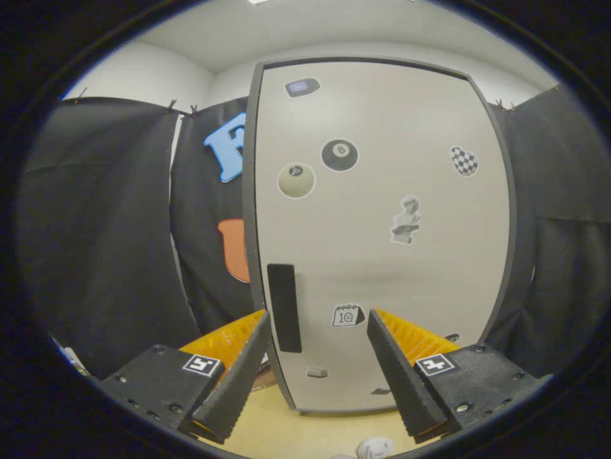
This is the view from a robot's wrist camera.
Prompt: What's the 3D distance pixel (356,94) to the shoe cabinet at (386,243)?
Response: 23.2 centimeters

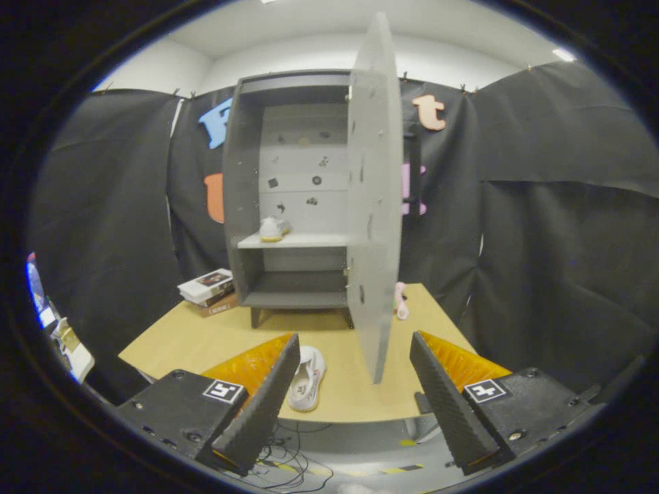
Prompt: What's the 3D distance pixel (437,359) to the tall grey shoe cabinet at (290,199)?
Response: 39.7 centimeters

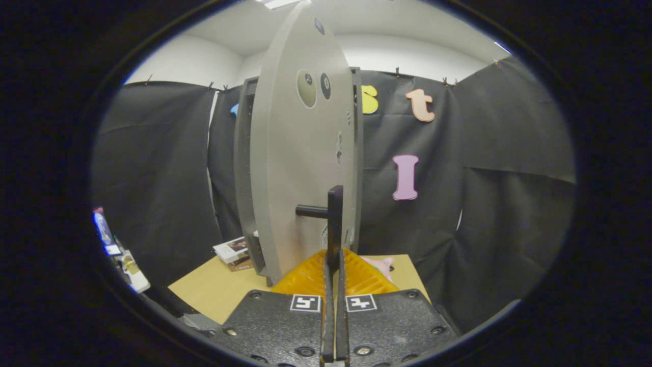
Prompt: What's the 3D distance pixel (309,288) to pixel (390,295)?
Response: 4.9 centimeters

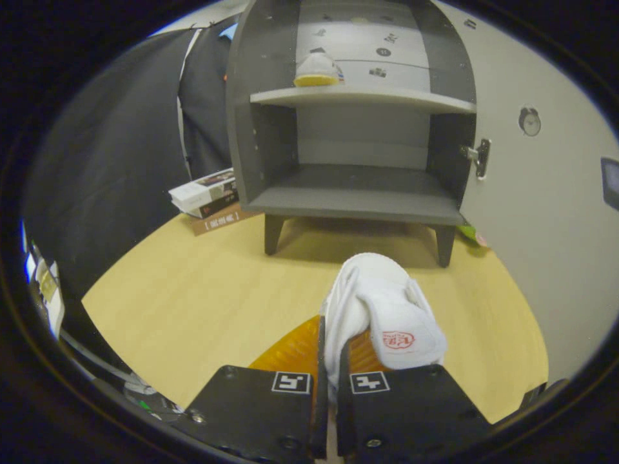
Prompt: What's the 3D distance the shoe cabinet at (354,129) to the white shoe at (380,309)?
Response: 44.8 centimeters

